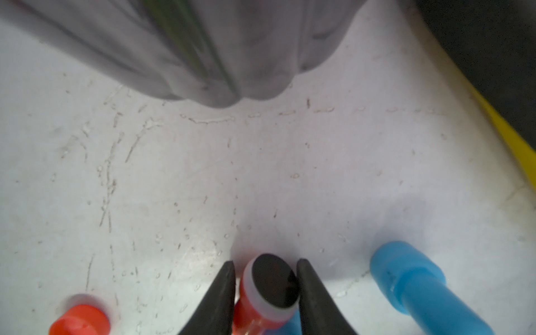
To line the gripper up with the red cap at <82, 320>, it needs to move 9.6cm left.
